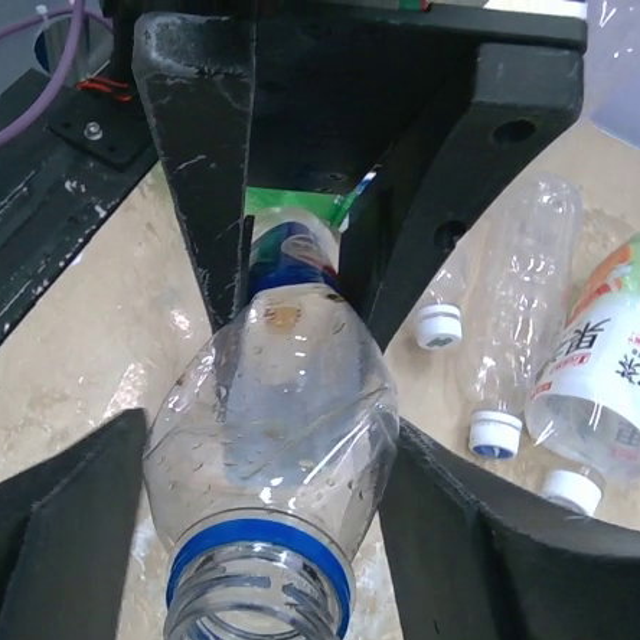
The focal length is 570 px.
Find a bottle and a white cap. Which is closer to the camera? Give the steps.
Bottle: pixel (270, 457), depth ≈ 10.3 cm
White cap: pixel (495, 431), depth ≈ 35.8 cm
Comparison: 10.3 < 35.8
Closer: bottle
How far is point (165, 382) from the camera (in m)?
0.367
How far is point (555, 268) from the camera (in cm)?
39.8
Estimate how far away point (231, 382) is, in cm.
12.1
